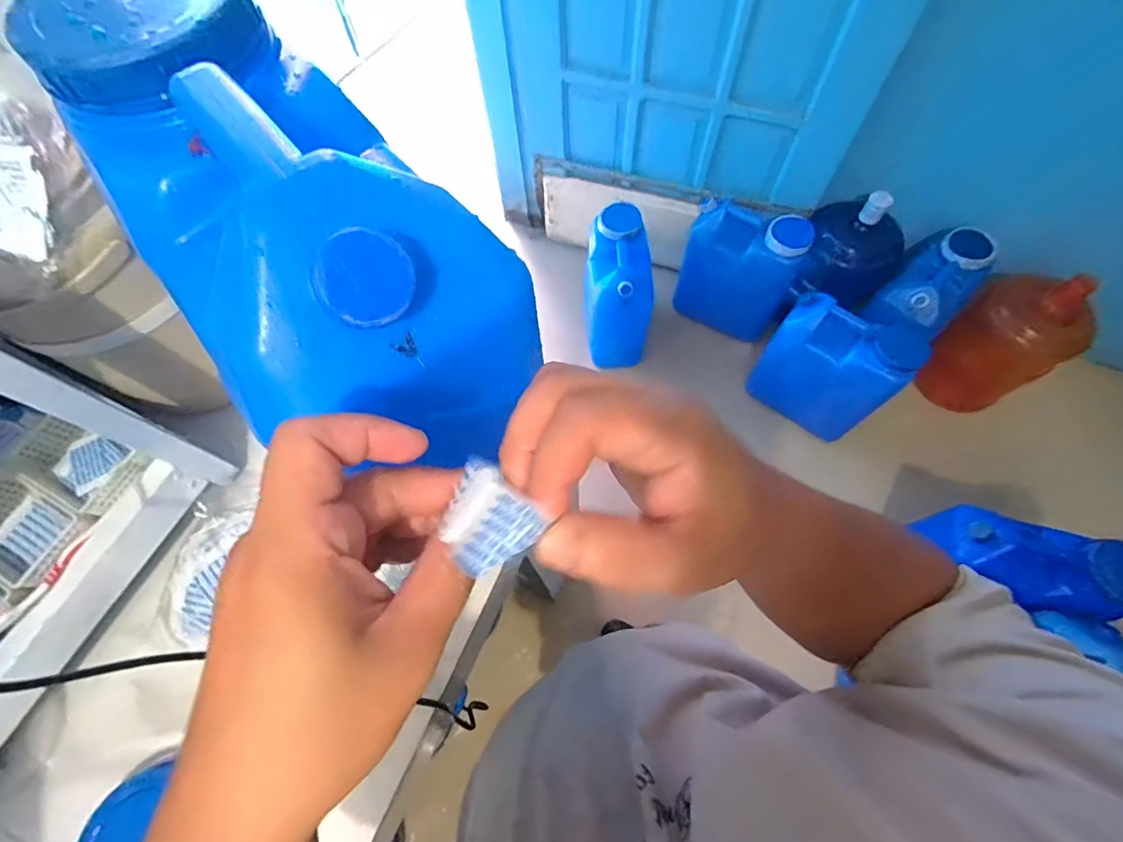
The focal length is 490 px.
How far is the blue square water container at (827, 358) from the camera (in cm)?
134.5
